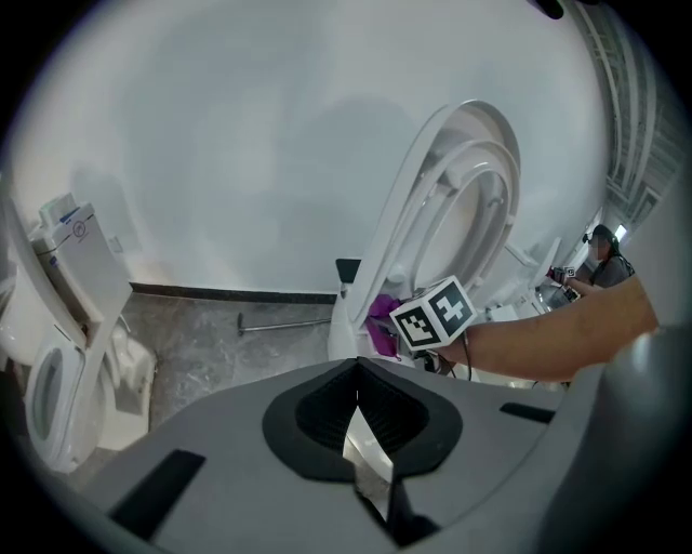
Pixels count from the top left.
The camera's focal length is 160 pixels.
Out of the metal bar at pixel (284,322) and the plain white wall at pixel (270,141), closest to the camera is the plain white wall.
Out of point (238,158) and point (355,235), closest to the camera is point (238,158).
Out of point (275,232) and point (291,351), closest to the camera is point (275,232).
Out of point (380,203) and point (255,278), closest to the camera is point (380,203).
As the crow flies, the metal bar at pixel (284,322) to the plain white wall at pixel (270,141) is 79.7 cm.
